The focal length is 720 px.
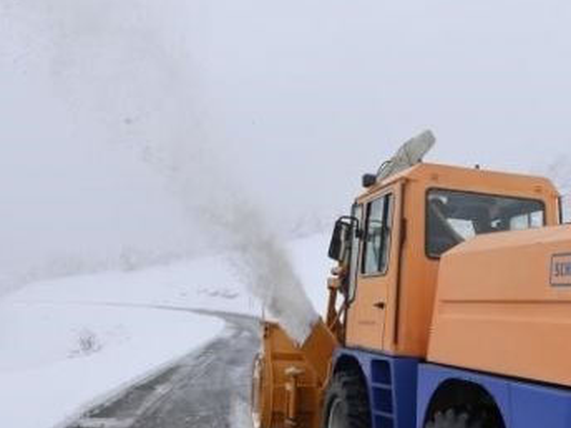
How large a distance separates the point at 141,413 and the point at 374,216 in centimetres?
562

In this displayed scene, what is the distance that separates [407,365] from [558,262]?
196cm

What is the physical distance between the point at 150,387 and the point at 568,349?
35.1 ft

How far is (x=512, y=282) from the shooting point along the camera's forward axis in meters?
3.98

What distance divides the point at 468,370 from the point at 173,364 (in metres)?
13.6

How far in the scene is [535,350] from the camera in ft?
12.0

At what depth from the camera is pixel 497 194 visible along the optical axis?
18.9ft

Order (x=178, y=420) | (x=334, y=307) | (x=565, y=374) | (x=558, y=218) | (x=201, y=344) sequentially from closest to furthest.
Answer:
1. (x=565, y=374)
2. (x=558, y=218)
3. (x=334, y=307)
4. (x=178, y=420)
5. (x=201, y=344)

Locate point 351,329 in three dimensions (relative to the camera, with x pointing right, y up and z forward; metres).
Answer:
(0.60, -1.05, 6.52)

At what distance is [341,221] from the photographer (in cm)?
661

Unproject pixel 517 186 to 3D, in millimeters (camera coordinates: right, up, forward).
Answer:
(1926, 232, 5833)

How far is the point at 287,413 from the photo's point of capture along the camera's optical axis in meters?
7.64

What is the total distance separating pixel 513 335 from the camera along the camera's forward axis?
152 inches

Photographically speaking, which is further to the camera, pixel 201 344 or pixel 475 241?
pixel 201 344

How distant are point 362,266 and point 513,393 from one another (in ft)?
9.01

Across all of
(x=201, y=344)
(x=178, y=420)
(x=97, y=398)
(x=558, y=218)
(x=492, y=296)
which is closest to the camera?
(x=492, y=296)

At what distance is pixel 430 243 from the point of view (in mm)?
5479

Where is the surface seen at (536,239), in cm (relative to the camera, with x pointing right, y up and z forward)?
(140, -14, 387)

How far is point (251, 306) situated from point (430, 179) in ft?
140

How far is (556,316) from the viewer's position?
3.53 metres

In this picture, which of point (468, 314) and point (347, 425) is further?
point (347, 425)

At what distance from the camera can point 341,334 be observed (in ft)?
22.7

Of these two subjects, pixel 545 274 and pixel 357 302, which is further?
pixel 357 302
